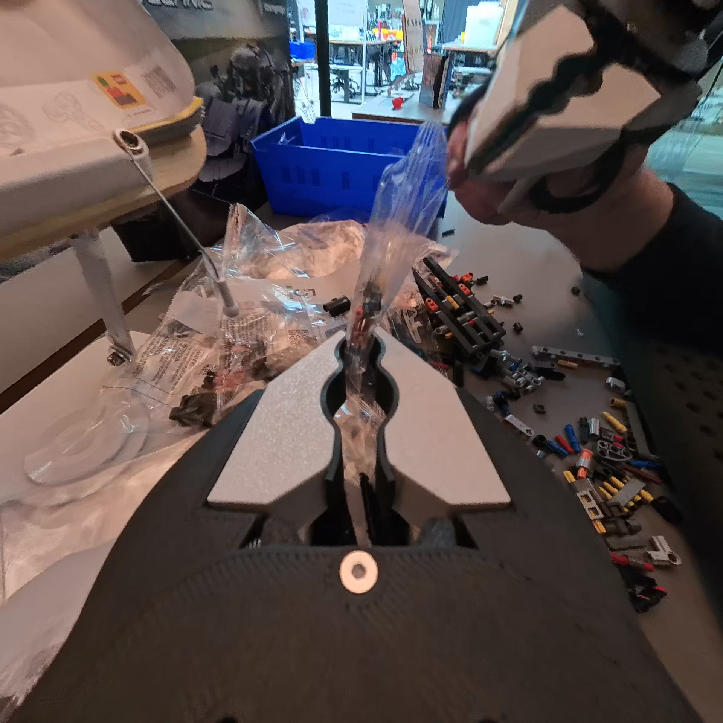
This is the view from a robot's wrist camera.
* **sensor-to-pixel (480, 28) distance:** 4448 millimetres
* **nearer to lens (pixel (472, 12) / pixel (633, 528)):** pixel (633, 528)
* **range to pixel (254, 161):** 492 millimetres
* **range to pixel (710, 713):** 146 millimetres
* **pixel (382, 505) z distance from camera:** 201 millimetres
* **pixel (188, 475) depth (from camera):** 69 millimetres
